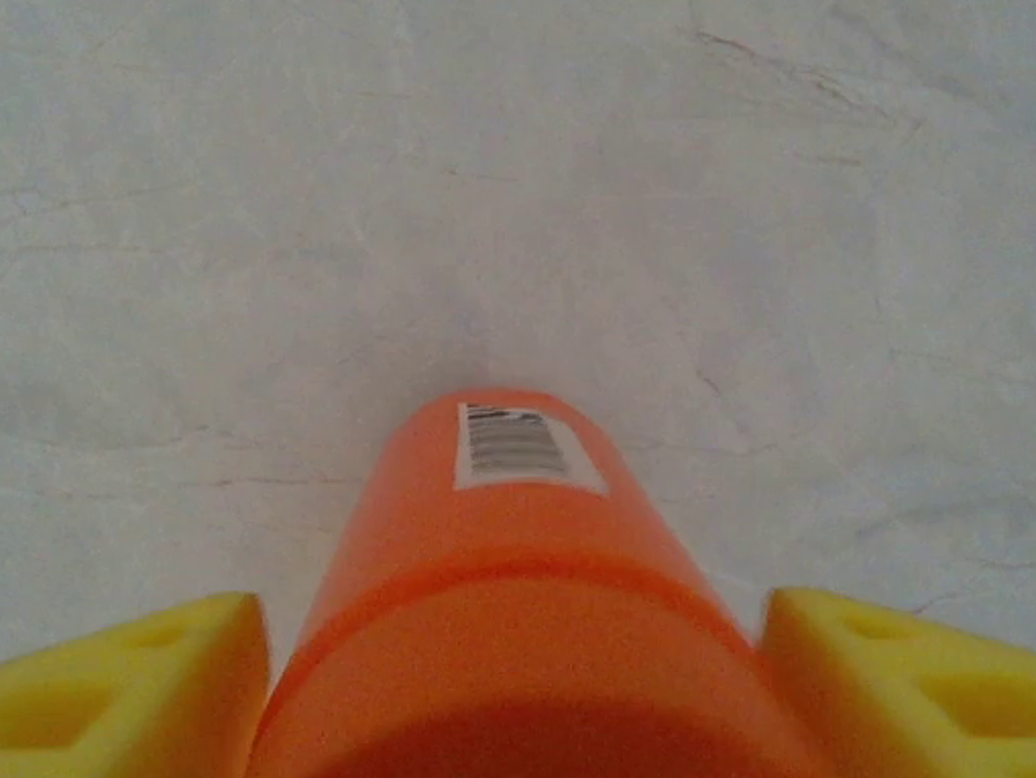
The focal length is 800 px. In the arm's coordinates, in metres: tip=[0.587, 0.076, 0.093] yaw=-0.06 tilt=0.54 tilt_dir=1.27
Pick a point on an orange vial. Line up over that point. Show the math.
Orange vial: at (507, 595)
Spot straight below the gripper: (510, 634)
Error right in the picture ~ -0.003 m
Error up in the picture ~ 0.010 m
Picture right, in the arm's axes = (cos(yaw), sin(yaw)) = (cos(-0.06), sin(-0.06)) = (0.998, -0.060)
Picture up, in the arm's axes = (-sin(yaw), cos(yaw)) = (0.060, 0.998)
Move = error right * picture right + error up * picture up = -0.003 * (0.998, -0.060) + 0.010 * (0.060, 0.998) = (-0.002, 0.010) m
Goal = tip + move = (0.587, 0.076) + (-0.002, 0.010) = (0.585, 0.086) m
Distance to move = sqrt((-0.002)**2 + 0.010**2) = 0.010 m
Lined up before the move (within 0.02 m)? 0.010 < 0.02, so yes
